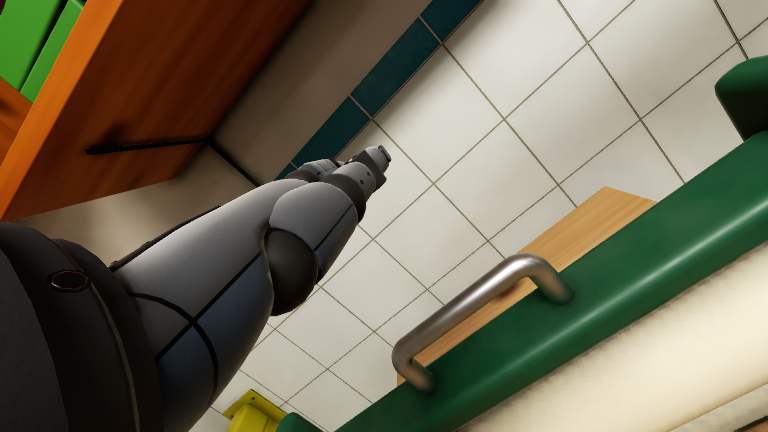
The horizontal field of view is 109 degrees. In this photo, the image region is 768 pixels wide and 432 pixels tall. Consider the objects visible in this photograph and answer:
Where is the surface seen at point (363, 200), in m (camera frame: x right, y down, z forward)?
(-0.008, -0.006, 0.105)

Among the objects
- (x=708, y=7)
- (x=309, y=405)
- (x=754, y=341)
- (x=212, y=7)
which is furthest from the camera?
(x=309, y=405)

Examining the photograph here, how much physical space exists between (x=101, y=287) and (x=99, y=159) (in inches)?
15.85

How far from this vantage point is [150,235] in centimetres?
54.3

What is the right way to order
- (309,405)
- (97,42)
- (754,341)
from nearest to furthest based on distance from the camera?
(754,341) → (97,42) → (309,405)

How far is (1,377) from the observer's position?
25mm

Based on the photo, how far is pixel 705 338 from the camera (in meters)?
0.162

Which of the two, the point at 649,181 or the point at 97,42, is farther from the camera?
the point at 649,181

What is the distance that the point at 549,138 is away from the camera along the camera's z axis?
1.507 feet

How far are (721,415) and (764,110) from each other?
199 millimetres

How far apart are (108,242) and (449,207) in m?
0.668

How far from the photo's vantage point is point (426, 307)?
0.572 m

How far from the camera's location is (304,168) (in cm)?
12.2

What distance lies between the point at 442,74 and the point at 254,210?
1.444 feet

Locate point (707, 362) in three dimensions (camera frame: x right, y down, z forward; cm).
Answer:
(18.6, 8.4, 16.0)

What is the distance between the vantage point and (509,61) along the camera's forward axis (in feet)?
1.397

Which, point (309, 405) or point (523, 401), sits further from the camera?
point (309, 405)

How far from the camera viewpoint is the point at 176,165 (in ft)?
1.534

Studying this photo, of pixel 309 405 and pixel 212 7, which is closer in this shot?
pixel 212 7

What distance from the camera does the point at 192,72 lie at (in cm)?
32.9

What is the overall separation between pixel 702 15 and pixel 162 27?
0.684 m

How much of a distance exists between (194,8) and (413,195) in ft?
1.203

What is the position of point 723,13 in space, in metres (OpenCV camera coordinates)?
(0.484, -0.289, 0.398)
